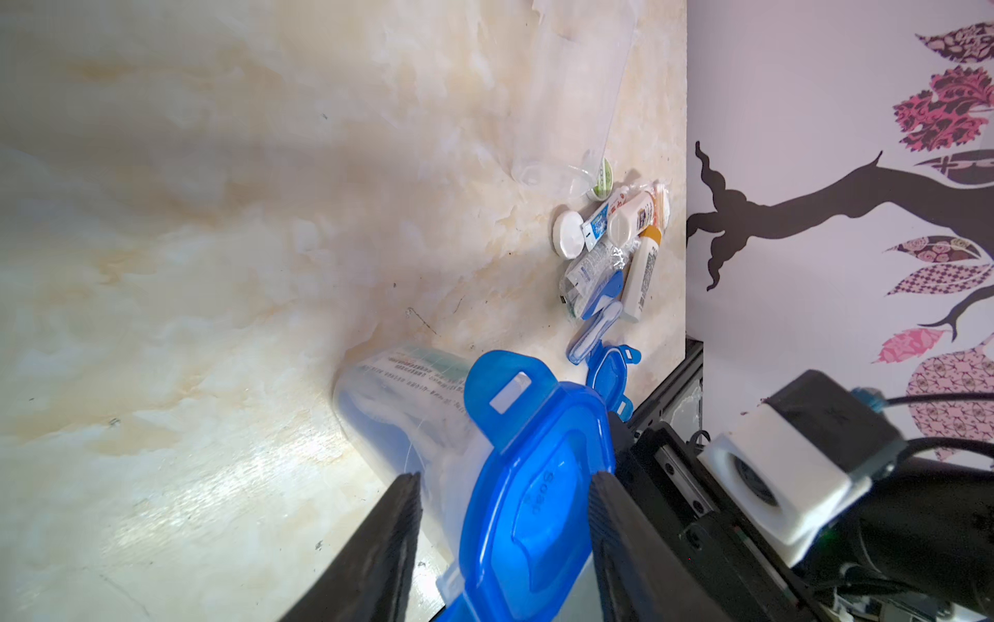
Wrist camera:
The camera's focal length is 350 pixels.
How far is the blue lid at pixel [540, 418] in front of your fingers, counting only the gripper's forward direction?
1.0 inches
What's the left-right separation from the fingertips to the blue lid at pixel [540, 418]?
right: 0.5 inches
